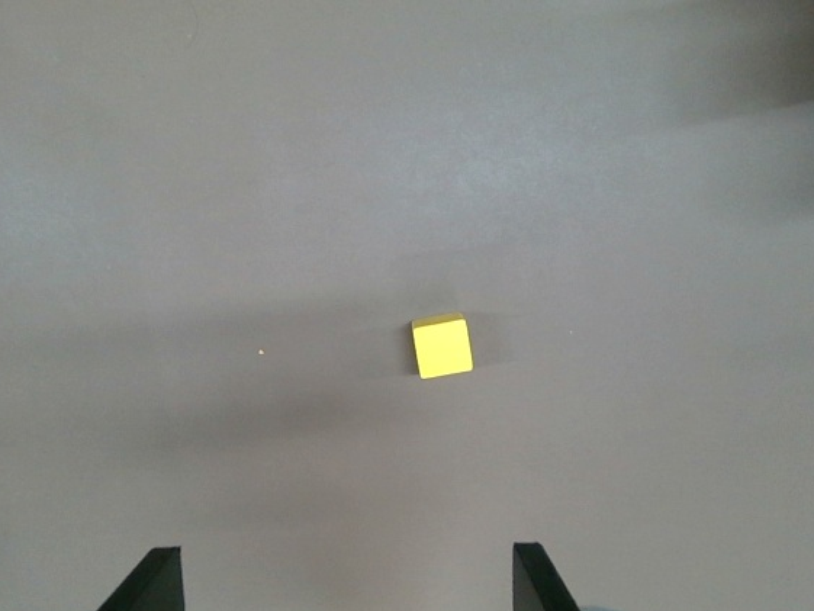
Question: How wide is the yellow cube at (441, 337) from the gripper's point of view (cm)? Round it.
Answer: My estimate is 5 centimeters.

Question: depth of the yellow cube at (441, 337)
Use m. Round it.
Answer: That's 0.54 meters.

